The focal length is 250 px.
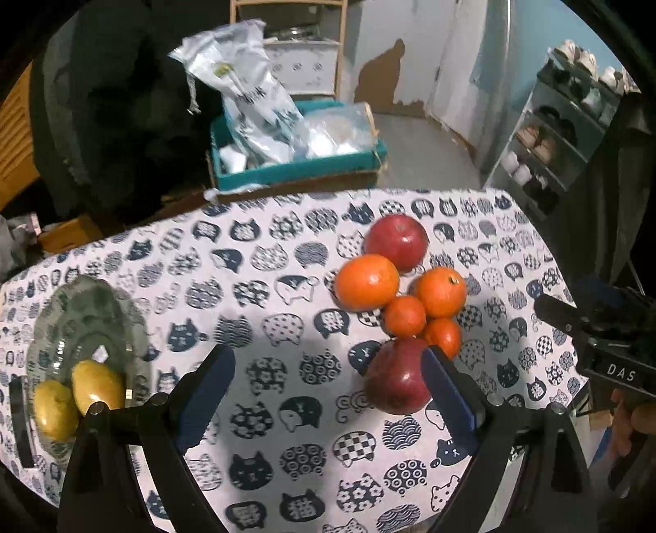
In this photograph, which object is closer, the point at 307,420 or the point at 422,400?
the point at 422,400

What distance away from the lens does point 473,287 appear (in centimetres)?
30.8

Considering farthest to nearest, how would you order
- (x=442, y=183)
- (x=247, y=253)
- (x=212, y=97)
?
1. (x=442, y=183)
2. (x=212, y=97)
3. (x=247, y=253)

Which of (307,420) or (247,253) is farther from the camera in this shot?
(247,253)

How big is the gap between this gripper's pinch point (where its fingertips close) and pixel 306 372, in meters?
0.116

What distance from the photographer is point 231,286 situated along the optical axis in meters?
0.252

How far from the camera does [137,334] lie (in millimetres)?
221

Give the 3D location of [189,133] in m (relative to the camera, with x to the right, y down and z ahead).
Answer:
(-0.294, -0.309, 0.419)

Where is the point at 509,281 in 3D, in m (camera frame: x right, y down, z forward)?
(0.284, 0.007, 0.315)

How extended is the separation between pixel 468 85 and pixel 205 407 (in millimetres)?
1882

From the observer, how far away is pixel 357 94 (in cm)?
128.5

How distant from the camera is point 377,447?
0.193 m

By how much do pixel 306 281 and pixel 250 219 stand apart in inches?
4.27

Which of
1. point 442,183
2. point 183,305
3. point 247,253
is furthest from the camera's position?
point 442,183

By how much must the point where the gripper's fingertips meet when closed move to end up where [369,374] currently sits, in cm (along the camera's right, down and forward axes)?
(3.6, 4.7, 6.6)

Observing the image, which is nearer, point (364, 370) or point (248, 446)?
point (248, 446)

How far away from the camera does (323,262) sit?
0.979ft

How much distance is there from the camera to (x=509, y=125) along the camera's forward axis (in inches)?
35.14

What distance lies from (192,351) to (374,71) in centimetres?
169.7

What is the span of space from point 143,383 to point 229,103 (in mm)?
466

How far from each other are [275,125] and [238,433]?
0.496 meters

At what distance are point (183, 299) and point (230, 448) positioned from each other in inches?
6.04

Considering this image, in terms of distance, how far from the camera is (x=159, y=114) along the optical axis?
36.8 cm

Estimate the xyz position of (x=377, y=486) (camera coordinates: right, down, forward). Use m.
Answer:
(0.046, 0.186, 0.163)

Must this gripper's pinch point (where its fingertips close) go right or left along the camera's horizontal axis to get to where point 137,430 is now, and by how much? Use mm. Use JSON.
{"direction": "left", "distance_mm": 61}

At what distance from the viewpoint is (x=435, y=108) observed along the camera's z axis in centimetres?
138.5

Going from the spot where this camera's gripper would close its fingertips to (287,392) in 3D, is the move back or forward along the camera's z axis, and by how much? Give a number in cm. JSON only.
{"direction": "forward", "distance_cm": 8.4}
